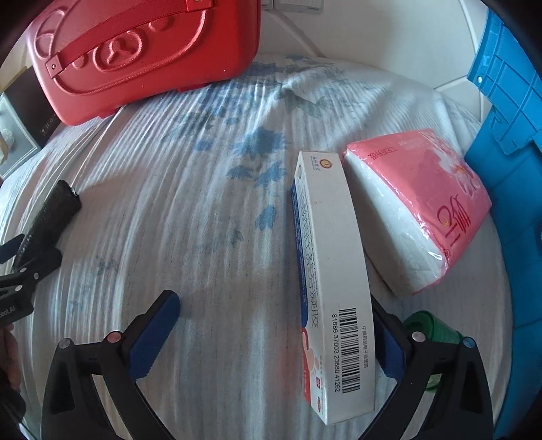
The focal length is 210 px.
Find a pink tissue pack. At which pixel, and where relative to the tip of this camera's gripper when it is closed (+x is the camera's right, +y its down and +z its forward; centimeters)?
[417,206], offset (6.8, -4.8, -5.1)

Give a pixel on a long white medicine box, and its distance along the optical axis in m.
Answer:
[334, 288], 0.075 m

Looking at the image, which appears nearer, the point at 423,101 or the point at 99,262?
the point at 99,262

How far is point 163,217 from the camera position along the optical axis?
0.419ft

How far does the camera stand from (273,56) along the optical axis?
0.254m

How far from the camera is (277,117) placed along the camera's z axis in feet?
0.561

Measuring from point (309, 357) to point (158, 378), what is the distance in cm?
8.6

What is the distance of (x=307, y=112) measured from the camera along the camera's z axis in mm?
177

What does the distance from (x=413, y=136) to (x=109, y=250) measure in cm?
22.6

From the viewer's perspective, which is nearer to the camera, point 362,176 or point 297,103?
point 362,176

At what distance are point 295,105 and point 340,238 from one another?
16.3cm

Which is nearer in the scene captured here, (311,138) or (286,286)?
(286,286)

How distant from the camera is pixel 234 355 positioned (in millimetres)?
95

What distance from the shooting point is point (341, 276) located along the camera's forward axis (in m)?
0.077

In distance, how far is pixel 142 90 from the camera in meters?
0.166

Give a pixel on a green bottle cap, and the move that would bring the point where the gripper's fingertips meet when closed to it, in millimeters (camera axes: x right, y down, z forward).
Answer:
[433,330], offset (86, 16, -55)

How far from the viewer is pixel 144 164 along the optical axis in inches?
5.86

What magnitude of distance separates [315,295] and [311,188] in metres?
0.048

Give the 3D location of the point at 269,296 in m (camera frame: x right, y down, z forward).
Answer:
(0.001, 0.035, 0.109)

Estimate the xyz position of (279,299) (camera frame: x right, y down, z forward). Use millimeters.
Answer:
(7, 37, 109)

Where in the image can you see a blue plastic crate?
[508,142]
